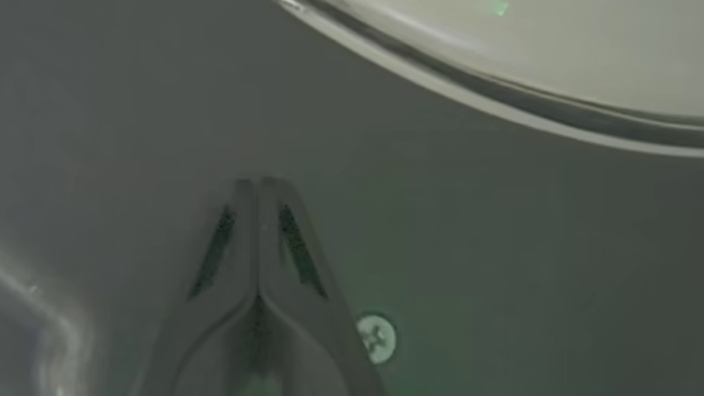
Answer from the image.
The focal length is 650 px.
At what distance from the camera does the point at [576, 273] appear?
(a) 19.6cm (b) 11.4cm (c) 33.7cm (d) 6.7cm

b

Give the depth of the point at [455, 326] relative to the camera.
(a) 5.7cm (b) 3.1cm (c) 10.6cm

c

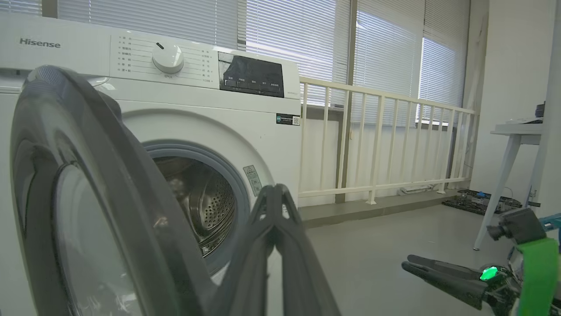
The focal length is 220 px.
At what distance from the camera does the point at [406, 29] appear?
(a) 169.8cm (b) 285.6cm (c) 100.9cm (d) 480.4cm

a

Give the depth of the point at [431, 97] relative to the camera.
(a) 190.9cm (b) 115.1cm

a

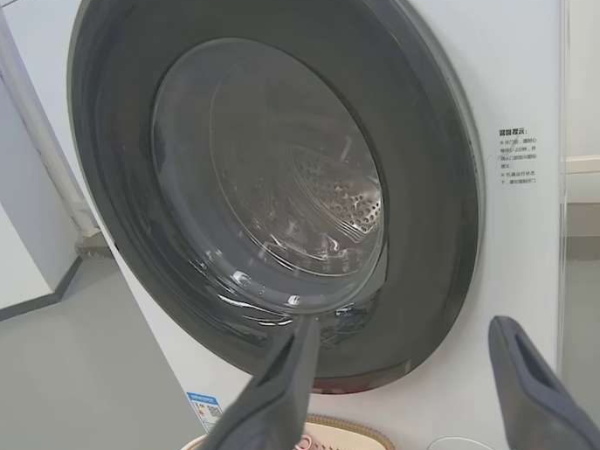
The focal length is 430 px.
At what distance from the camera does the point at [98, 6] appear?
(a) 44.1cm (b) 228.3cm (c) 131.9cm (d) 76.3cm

a

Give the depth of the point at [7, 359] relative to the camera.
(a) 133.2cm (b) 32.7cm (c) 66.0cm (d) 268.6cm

a

